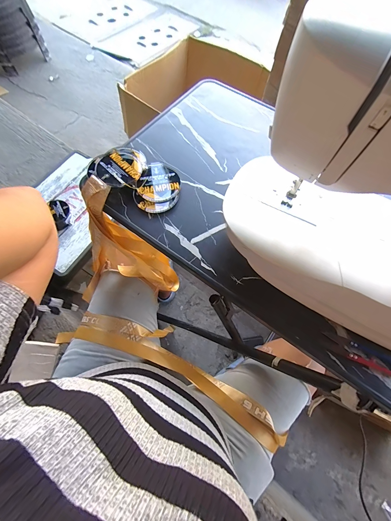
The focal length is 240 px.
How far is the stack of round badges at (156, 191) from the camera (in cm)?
41.5
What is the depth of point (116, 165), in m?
0.404
